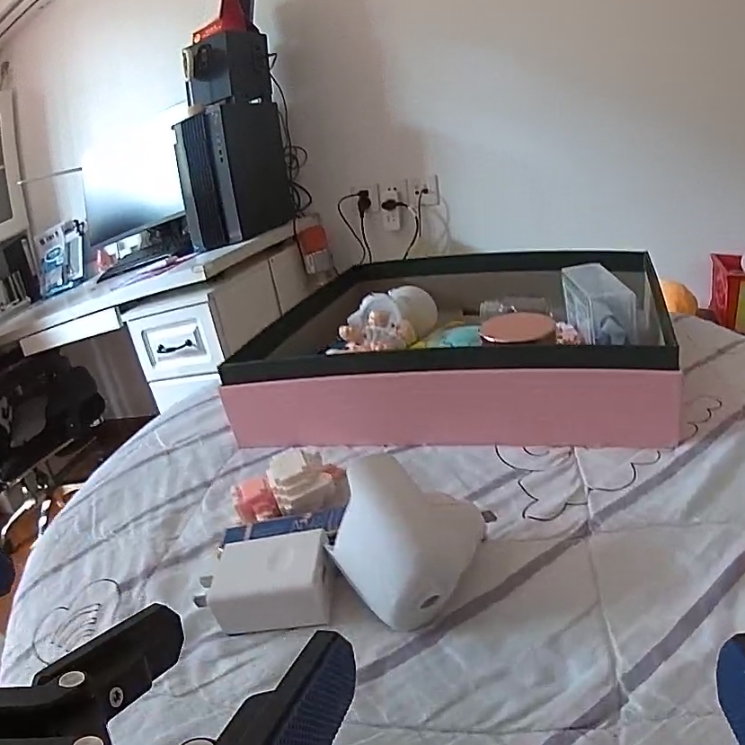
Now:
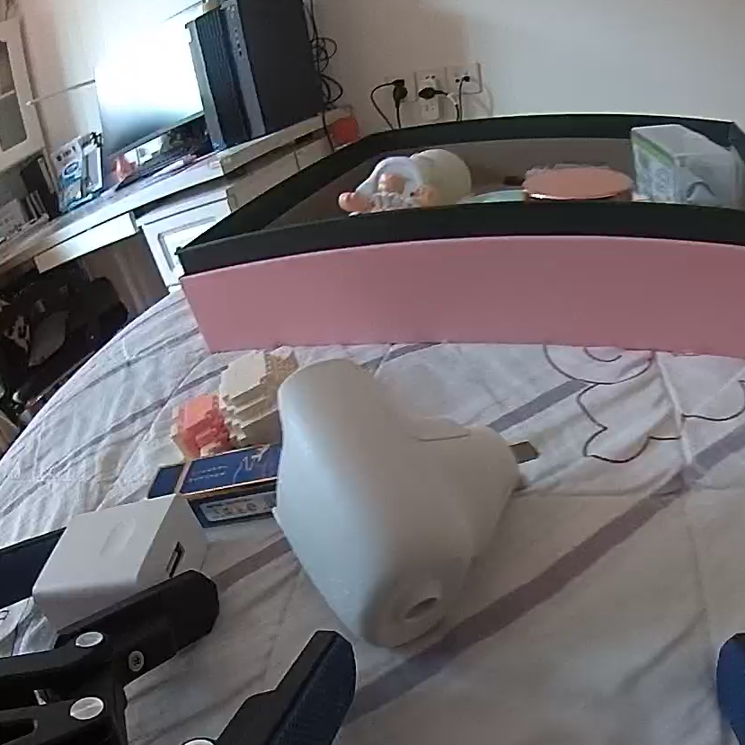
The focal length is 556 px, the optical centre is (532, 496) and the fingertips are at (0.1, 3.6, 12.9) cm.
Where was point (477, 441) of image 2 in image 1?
[463, 507]
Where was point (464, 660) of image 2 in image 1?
[451, 635]
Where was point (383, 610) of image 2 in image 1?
[407, 604]
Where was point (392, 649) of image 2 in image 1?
[408, 631]
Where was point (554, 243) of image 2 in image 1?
[500, 374]
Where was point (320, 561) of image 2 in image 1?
[366, 578]
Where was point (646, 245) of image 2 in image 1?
[564, 374]
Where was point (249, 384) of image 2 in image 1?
[293, 471]
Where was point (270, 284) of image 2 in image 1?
[291, 398]
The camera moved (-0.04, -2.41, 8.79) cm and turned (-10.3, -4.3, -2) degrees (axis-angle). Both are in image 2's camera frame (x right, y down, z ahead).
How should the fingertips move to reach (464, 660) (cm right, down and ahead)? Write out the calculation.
In image 1: (451, 635)
Lens distortion: small
Without the rotation = (451, 635) rotated by (10.3, 4.3, 2) degrees = (492, 530)
Shift in y = 530 − 660 = -130 px
Pixels from centre = 530 − 496 = 34 px
Depth = (focal length × move down − pixels from centre × move ahead) ÷ shift = (556 × (-2.41) − 34 × 8.79) ÷ (-130) = (-1339.96 − 298.86) ÷ (-130) = -1638.82 ÷ (-130) = 12.6 cm
Right of the camera ≈ -1.6 cm
Down from the camera ≈ 3.9 cm
Offset = (right, down, depth) − fingertips = (-1.6, 3.9, 12.6) − (0.1, 3.6, 12.9) = (-1.7, 0.3, -0.3) cm
Between the fingers? yes
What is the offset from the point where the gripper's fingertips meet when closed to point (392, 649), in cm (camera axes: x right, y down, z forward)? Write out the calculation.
In image 1: (408, 631)
Lens distortion: small
Without the rotation = (408, 631) rotated by (10.3, 4.3, 2) degrees = (451, 524)
Shift in y = 524 − 649 = -125 px
Pixels from centre = 524 − 496 = 28 px
Depth = (focal length × move down − pixels from centre × move ahead) ÷ shift = (556 × (-2.41) − 28 × 8.79) ÷ (-125) = (-1339.96 − 246.12) ÷ (-125) = -1586.08 ÷ (-125) = 12.7 cm
Right of the camera ≈ -3.4 cm
Down from the camera ≈ 3.7 cm
Offset = (right, down, depth) − fingertips = (-3.4, 3.7, 12.7) − (0.1, 3.6, 12.9) = (-3.5, 0.1, -0.2) cm
Between the fingers? maybe
